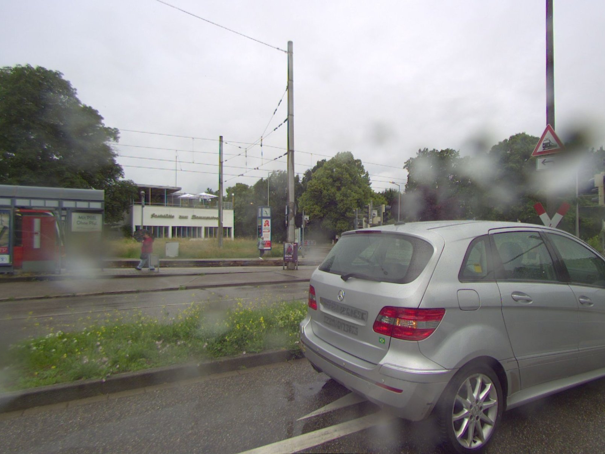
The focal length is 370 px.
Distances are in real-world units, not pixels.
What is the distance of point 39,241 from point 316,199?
52.3 meters

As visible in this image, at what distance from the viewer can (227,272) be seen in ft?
49.5

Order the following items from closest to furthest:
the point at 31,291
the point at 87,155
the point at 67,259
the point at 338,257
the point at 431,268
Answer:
1. the point at 431,268
2. the point at 338,257
3. the point at 31,291
4. the point at 67,259
5. the point at 87,155

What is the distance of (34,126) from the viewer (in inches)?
1498

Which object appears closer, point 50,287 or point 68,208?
point 50,287

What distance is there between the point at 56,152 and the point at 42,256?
35423 millimetres

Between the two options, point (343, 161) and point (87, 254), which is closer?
point (87, 254)

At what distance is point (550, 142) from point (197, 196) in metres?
55.0

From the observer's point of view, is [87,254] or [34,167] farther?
[34,167]

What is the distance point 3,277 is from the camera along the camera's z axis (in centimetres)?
1298

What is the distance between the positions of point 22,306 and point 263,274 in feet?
27.1

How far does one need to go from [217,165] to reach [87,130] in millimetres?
21603

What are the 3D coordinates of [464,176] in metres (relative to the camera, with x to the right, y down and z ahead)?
(34.24, -10.34, 76.37)

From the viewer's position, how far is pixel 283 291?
17.8 m

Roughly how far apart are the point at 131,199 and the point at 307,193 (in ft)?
95.9

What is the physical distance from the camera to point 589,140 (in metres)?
8.57

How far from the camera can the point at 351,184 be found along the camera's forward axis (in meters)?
65.4

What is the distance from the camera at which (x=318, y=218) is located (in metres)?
66.2

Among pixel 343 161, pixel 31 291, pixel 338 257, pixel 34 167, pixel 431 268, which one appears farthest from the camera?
pixel 343 161

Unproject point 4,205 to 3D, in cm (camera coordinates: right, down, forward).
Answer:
(-1001, -71, 1333)

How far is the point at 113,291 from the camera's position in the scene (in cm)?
1179

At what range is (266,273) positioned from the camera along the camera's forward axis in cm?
1549

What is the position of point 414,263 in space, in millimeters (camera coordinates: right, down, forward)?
(805, 251, 2615)
